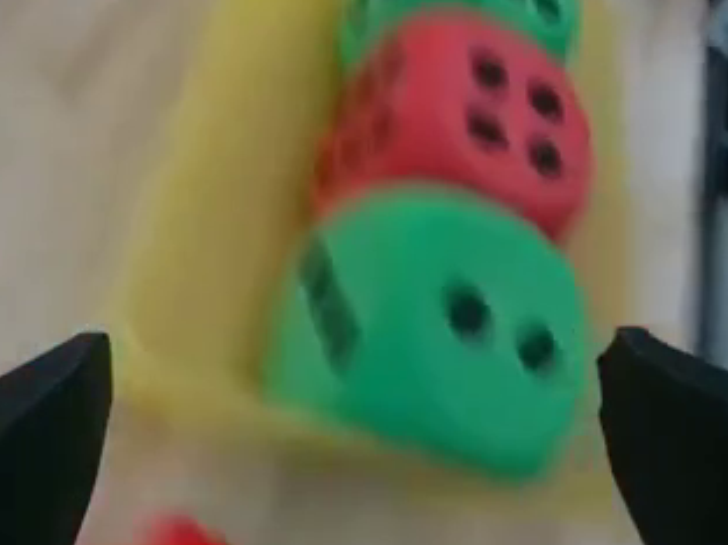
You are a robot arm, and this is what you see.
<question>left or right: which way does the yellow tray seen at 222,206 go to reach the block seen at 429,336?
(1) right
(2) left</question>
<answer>(1)</answer>
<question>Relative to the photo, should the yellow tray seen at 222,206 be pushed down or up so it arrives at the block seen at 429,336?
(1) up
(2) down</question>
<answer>(2)</answer>
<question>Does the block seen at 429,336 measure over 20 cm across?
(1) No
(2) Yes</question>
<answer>(1)</answer>
